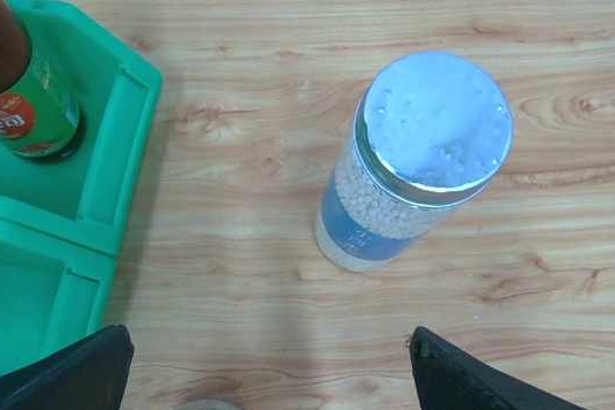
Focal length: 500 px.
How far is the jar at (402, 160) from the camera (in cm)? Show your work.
True size ~ 5.0 cm
Edge pixels: (354, 123), (458, 205)
Apparent size = sqrt((458 - 354)**2 + (205 - 123)**2) = 132 px
Distance from the camera = focal length * true size / apparent size = 500 * 5.0 / 132 = 18.9 cm
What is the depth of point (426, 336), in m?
0.134
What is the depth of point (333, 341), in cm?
31.4
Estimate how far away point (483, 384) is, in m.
0.096
